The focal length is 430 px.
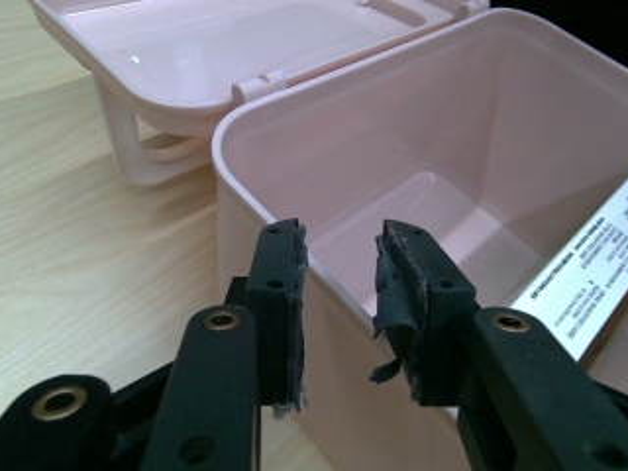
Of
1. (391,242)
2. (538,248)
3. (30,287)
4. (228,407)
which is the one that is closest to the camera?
(228,407)

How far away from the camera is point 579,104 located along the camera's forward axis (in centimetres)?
23.9

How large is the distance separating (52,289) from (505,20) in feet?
0.946

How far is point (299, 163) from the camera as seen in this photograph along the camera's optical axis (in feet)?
0.650

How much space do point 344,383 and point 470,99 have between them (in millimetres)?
208

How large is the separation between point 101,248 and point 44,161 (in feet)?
0.263

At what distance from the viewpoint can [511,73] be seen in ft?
0.836

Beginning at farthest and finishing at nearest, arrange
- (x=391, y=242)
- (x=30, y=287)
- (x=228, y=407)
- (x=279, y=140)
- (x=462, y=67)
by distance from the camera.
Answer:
1. (x=462, y=67)
2. (x=30, y=287)
3. (x=279, y=140)
4. (x=391, y=242)
5. (x=228, y=407)

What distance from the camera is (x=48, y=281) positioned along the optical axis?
226mm

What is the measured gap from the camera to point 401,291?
8.7 cm

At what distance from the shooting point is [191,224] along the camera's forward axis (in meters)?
0.266

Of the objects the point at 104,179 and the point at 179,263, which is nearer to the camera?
the point at 179,263

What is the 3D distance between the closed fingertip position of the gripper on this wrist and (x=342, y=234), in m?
0.166

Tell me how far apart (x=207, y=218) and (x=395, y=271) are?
198 millimetres

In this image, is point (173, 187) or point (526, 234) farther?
point (526, 234)

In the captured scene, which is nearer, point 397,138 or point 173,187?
point 397,138

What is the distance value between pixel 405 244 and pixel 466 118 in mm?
221

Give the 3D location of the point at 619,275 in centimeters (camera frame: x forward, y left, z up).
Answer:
(17.8, -12.6, -1.7)

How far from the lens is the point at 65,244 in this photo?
241 mm

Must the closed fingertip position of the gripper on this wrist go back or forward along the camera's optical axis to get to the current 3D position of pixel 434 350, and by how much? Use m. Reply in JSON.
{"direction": "back", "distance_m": 0.035}

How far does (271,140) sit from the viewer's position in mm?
171

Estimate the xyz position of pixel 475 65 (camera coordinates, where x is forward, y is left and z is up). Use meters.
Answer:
(0.250, -0.095, 0.100)

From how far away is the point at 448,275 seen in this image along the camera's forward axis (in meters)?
0.080

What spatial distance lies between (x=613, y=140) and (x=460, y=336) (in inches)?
8.73

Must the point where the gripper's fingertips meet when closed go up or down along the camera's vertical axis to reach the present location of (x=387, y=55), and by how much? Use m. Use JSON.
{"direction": "up", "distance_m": 0.086}

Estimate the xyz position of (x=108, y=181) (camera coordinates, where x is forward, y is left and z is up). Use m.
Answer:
(0.272, 0.133, 0.035)

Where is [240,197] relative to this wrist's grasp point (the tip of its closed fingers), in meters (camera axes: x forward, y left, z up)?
(0.001, 0.028, 0.017)
